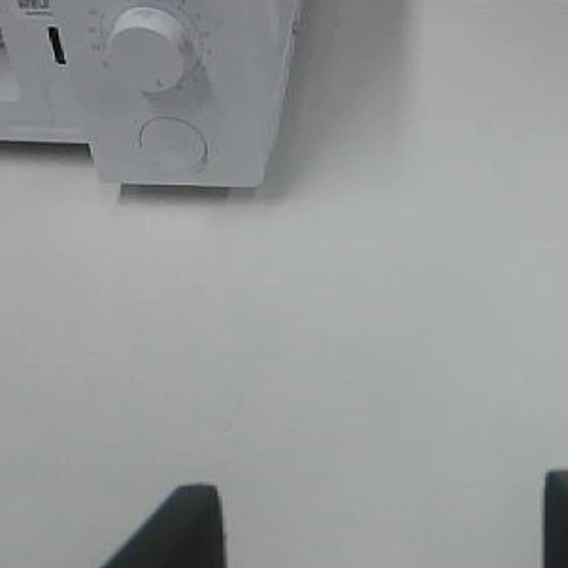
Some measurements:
### Someone sees this photo directly on a screen. Which half, right or left, should they look at to find the dial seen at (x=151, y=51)?
Left.

### To look directly at the microwave seen at (x=114, y=14), should a person sharing the camera's viewpoint turn left or right?
Left.

